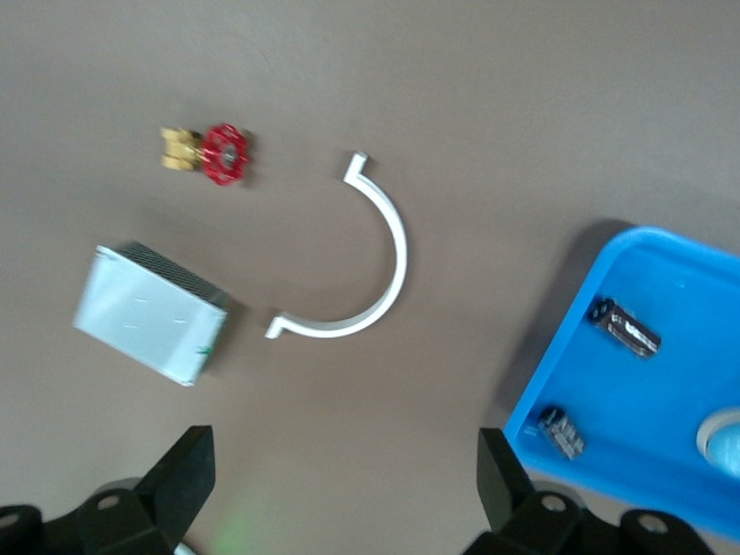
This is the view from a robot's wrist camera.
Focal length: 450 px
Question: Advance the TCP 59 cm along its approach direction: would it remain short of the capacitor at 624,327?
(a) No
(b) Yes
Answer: a

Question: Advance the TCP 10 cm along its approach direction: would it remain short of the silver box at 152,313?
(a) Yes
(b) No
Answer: a

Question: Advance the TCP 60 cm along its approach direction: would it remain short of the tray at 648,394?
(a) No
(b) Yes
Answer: a

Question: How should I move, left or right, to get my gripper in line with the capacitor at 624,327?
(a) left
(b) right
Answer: b

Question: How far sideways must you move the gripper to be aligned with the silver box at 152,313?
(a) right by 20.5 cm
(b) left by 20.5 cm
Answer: b

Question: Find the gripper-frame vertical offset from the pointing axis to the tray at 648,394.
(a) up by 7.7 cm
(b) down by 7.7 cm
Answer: b

